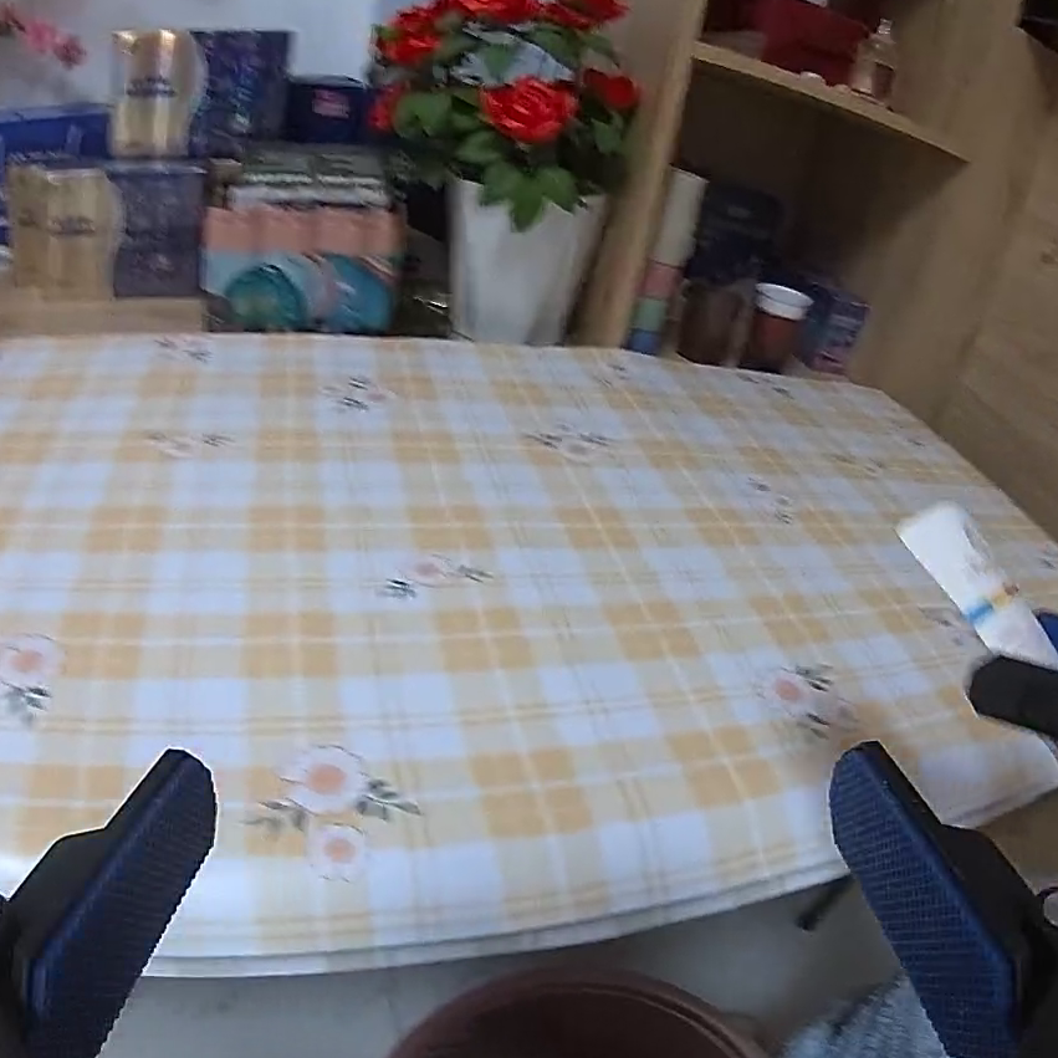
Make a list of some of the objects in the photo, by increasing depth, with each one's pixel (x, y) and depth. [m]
1. blue package: [243, 101]; 0.748 m
2. glass bottle: [873, 73]; 0.757 m
3. white vase: [511, 286]; 0.783 m
4. blue package: [320, 110]; 0.826 m
5. blue package: [737, 229]; 1.054 m

